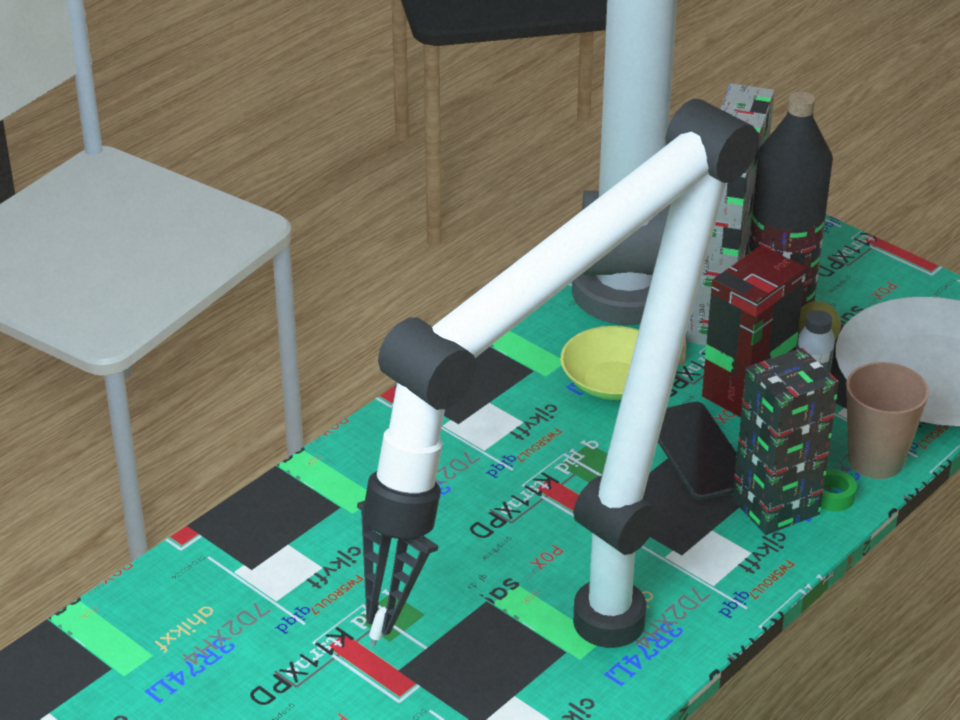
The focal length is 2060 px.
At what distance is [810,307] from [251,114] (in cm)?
202.2

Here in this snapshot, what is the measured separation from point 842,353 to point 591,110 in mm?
1880

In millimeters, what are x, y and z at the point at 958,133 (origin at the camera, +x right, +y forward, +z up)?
(980, 4215, 464)

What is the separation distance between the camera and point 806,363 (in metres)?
2.194

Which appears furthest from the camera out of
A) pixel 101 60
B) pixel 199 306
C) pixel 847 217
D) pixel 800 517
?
pixel 101 60

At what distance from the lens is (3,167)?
12.178ft

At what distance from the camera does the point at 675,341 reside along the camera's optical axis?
1.946 m

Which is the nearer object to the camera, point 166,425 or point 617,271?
point 617,271

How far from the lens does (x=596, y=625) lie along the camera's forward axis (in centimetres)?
211.0

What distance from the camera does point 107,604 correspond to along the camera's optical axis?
7.145 ft

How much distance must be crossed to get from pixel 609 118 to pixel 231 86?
2.065m

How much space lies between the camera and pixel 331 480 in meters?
2.333

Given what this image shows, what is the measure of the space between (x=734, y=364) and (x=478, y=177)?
1763mm

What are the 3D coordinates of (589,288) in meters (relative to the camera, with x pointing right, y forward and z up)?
(0.136, 2.564, 0.089)

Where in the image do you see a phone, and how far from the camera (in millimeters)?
(698, 450), 2363 millimeters

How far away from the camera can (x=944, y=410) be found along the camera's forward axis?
95.42 inches

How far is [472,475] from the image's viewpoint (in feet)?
7.679

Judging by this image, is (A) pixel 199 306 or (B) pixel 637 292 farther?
(A) pixel 199 306
